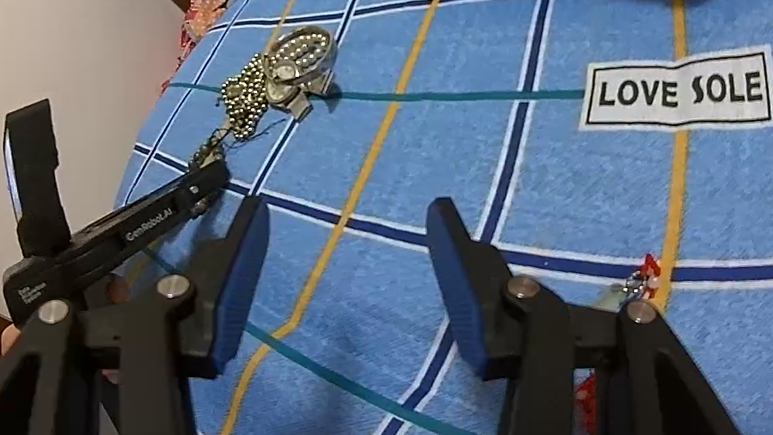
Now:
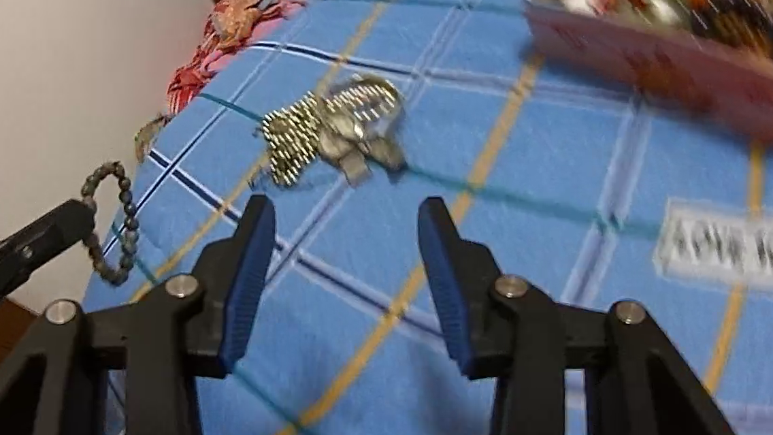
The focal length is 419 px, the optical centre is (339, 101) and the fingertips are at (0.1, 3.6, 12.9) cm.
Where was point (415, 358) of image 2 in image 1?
[364, 257]
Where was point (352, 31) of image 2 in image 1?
out of view
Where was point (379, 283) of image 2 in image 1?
[327, 199]
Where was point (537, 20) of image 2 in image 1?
out of view
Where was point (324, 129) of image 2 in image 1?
[270, 80]
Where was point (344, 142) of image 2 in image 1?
[287, 87]
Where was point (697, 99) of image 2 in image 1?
out of view
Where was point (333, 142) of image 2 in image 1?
[278, 90]
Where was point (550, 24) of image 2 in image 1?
out of view
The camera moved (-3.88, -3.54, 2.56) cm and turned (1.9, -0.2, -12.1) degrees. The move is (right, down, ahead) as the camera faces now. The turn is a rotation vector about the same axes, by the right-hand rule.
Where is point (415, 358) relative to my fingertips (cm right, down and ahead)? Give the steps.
Same point in image 1: (364, 257)
Lens distortion: too large to triangulate
Depth by eye ≈ 16.5 cm
Right of the camera ≈ 3.5 cm
Down from the camera ≈ 11.9 cm
From the fingertips = (right, down, depth) - fingertips = (3.5, 11.9, 16.5) - (0.1, 3.6, 12.9) = (3.4, 8.3, 3.6) cm
If I closed now, would that point be between the fingertips? no
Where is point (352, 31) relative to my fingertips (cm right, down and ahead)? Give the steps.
Same point in image 1: out of view, so can't triangulate
Depth by eye ≈ 37.2 cm
Right of the camera = (x - centre x) · depth / focal length = (352 - 339) · 37.2 / 419 = 1.2 cm
Down from the camera = (y - centre y) · depth / focal length = (31 - 101) · 37.2 / 419 = -6.2 cm
From the fingertips = (right, down, depth) - fingertips = (1.2, -6.2, 37.2) - (0.1, 3.6, 12.9) = (1.1, -9.8, 24.3) cm
If I closed now, would that point be between the fingertips? no
